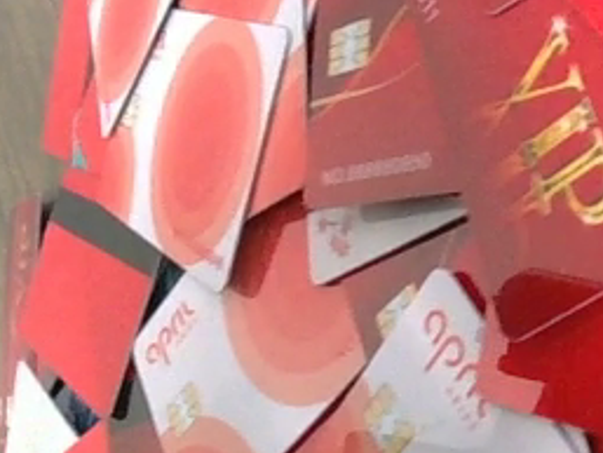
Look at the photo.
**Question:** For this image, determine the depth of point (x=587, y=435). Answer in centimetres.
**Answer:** Around 11.6 cm.

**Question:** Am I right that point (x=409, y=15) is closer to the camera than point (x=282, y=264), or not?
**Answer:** Yes.

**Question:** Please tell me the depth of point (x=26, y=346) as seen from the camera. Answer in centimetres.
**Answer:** Around 28.4 cm.

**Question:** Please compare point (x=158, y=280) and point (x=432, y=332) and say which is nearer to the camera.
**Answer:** Point (x=432, y=332).

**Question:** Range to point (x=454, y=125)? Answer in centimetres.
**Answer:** Around 13.7 cm.

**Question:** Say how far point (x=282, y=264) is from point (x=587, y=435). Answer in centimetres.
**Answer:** Around 8.1 cm.

